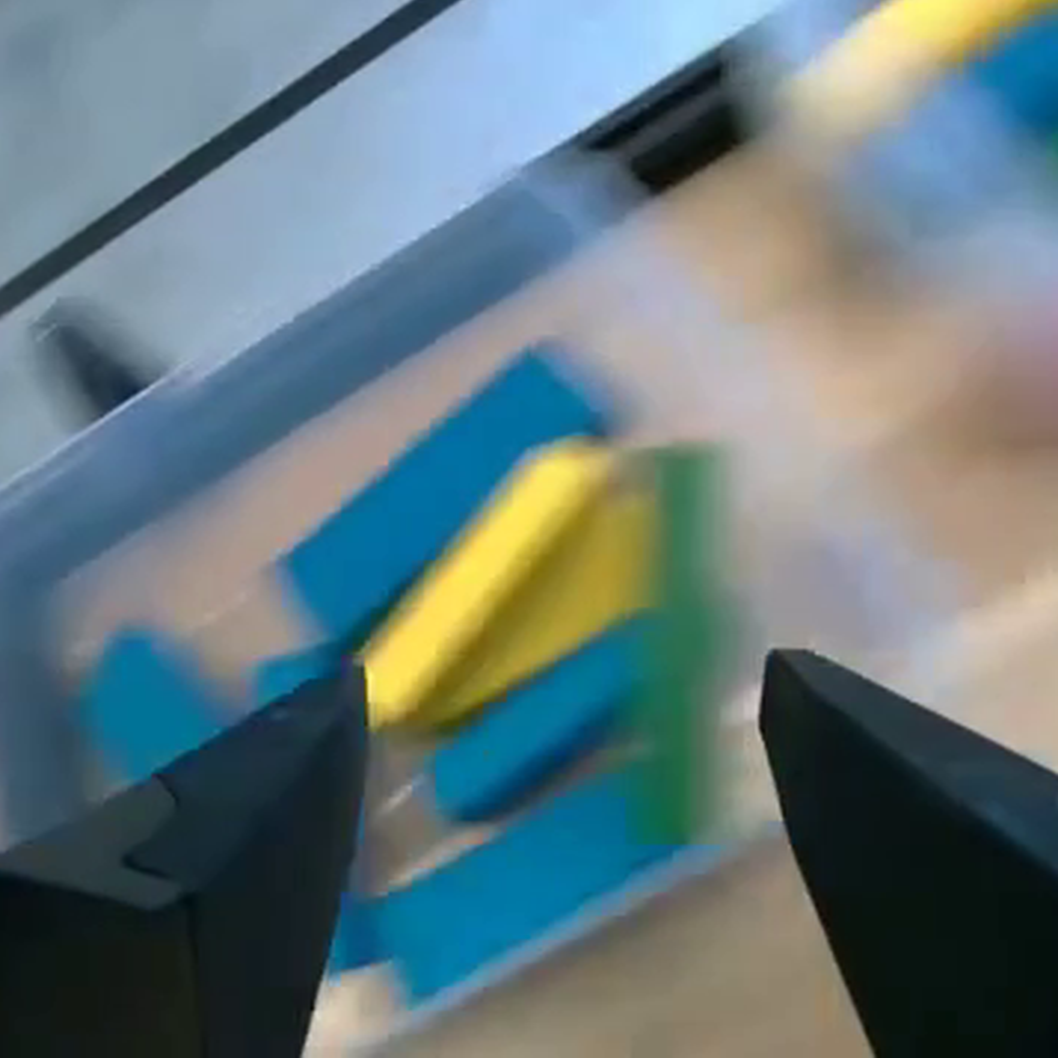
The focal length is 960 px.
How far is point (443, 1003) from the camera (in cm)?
20.7
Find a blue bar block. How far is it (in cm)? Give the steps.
Location: (466, 914)
Edges: (496, 838), (547, 928)
Span in pixels = √((547 − 496)² + (928 − 838)²) = 103 px
True span ≈ 2.1 cm
Depth = focal length × true span / span in pixels = 960 × 2.1 / 103 = 19.6 cm
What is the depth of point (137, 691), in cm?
25.5
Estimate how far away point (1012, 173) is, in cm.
22.3
